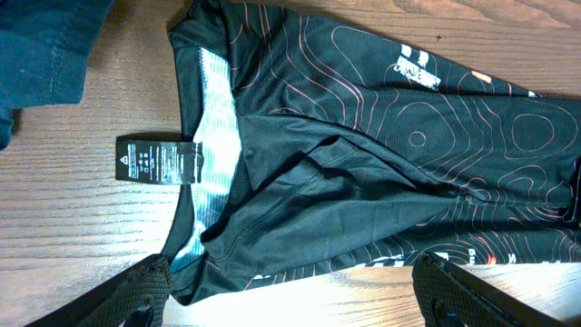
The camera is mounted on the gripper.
[request] If the gripper were to line up with the jersey located at (363, 173), would it shift left or right?
[reply] right
[request] If the gripper were to line up with the black label located at (156, 161), would it shift left or right?
[reply] left
[request] Forward distance along the gripper's axis, fingertips to the jersey located at (363, 173)?
[reply] 0.148 m
[request] How far forward along the tool axis does the black label located at (156, 161) sit relative to the gripper's fingertips?
[reply] 0.109 m
